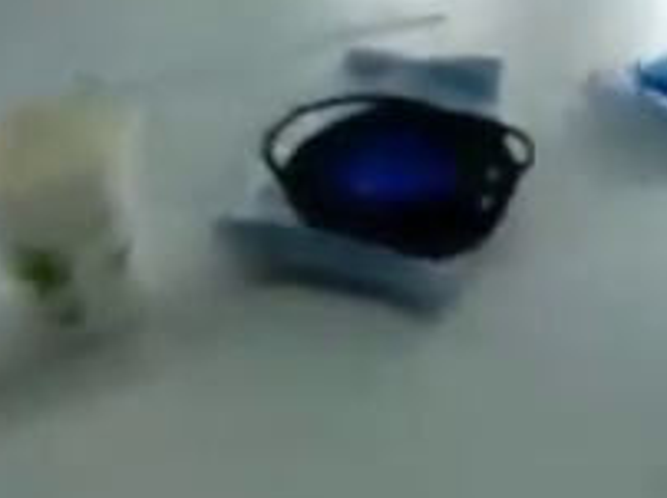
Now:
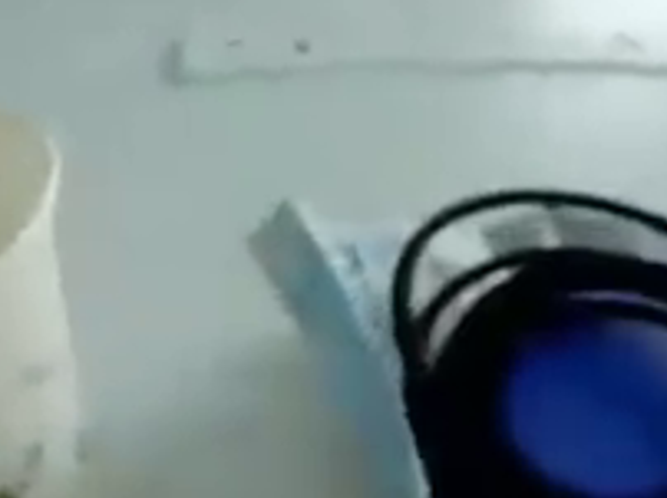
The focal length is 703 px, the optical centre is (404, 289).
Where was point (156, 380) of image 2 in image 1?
[158, 241]
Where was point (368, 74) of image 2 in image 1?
[222, 72]
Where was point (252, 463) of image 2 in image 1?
[220, 259]
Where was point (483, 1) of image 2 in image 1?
[289, 6]
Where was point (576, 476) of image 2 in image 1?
[375, 217]
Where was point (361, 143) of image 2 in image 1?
[230, 112]
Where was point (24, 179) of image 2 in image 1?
[109, 126]
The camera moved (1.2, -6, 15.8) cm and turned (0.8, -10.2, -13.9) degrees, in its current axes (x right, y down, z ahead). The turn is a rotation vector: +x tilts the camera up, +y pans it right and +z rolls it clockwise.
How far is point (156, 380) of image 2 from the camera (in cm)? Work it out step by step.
Same point in image 1: (158, 241)
Lens distortion: too large to triangulate
Depth by eye ~ 16.5 cm
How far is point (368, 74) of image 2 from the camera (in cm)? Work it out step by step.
Same point in image 1: (222, 72)
Lens distortion: too large to triangulate
Depth by eye ~ 31.0 cm
